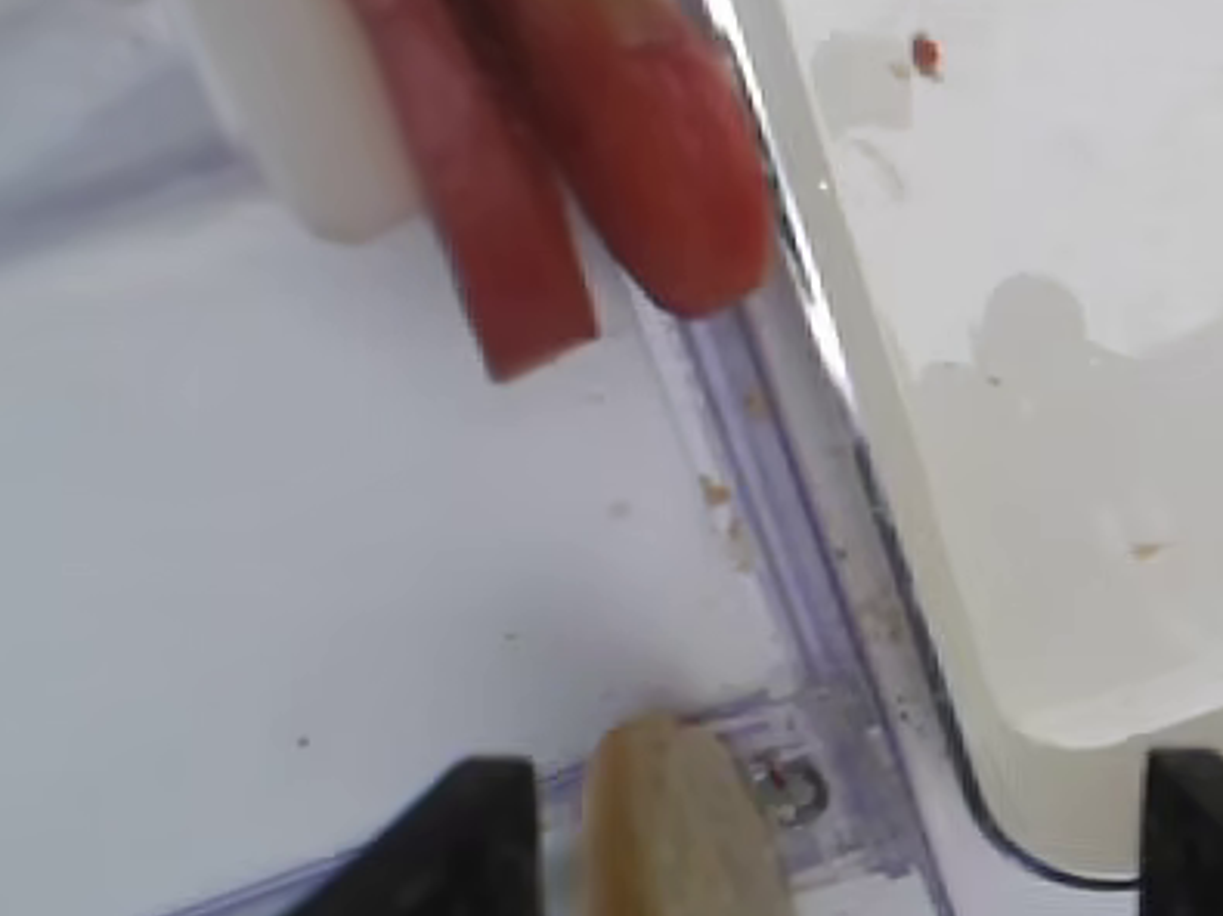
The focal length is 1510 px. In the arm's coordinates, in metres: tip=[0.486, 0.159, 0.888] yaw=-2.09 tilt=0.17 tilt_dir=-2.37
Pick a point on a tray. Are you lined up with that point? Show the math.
Tray: at (1140, 431)
Going straight down, the gripper lands at: (704, 389)
Offset right in the image ≈ 0.067 m
Offset up in the image ≈ -0.011 m
Image right, in the arm's axes = (cos(yaw), sin(yaw)) = (cos(-2.09), sin(-2.09)) = (-0.496, -0.868)
Image up, in the arm's axes = (-sin(yaw), cos(yaw)) = (0.868, -0.496)
Move = offset right × image right + offset up × image up = 0.067 × (-0.496, -0.868) + (-0.011) × (0.868, -0.496) = (-0.043, -0.053) m
New position = tip + move = (0.486, 0.159) + (-0.043, -0.053) = (0.443, 0.106) m
Length of the move = √((-0.043)² + (-0.053)²) = 0.068 m
Lined up (within 0.02 m)? 0.068 ≥ 0.02, so no
